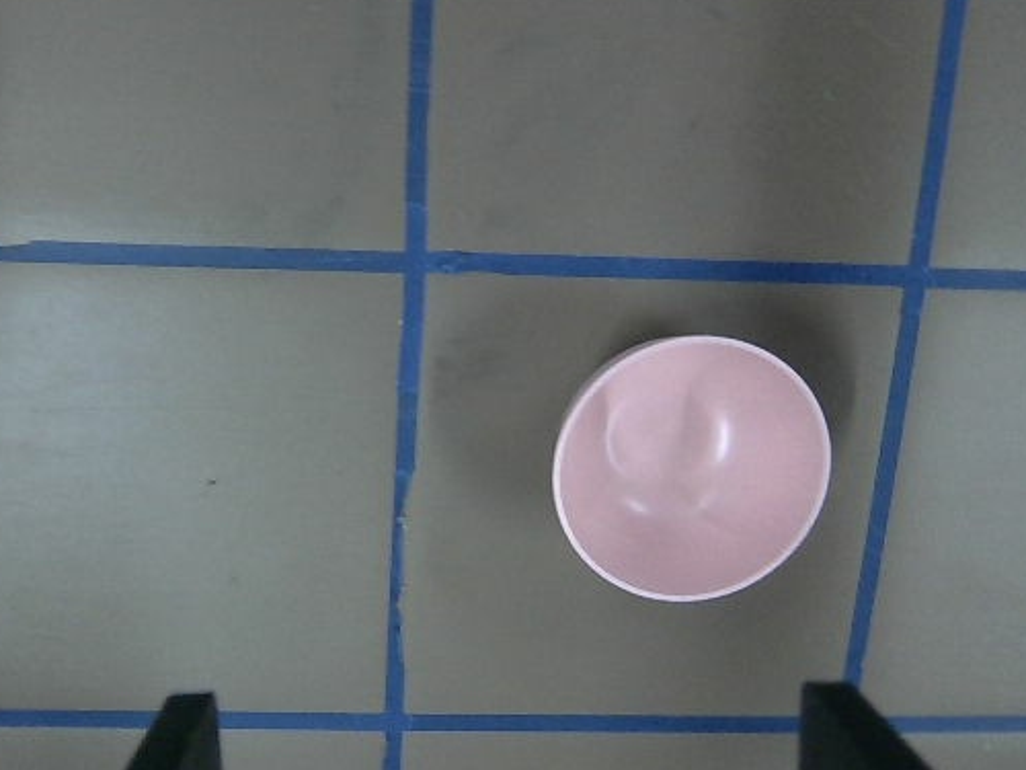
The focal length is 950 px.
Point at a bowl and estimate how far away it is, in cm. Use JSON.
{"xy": [690, 465], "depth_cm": 46.1}
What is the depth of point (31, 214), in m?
0.424
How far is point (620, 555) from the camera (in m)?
0.445
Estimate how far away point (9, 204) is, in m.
0.422
